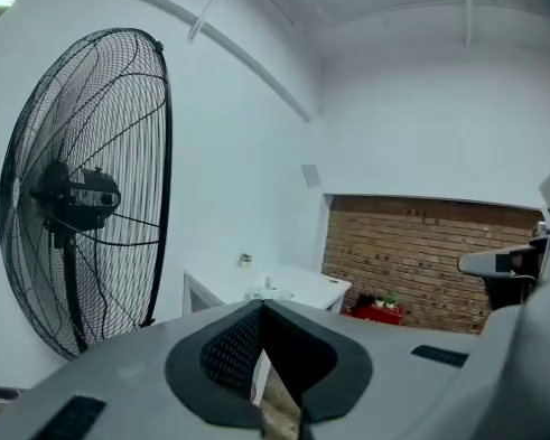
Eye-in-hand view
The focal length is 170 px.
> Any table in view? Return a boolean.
true
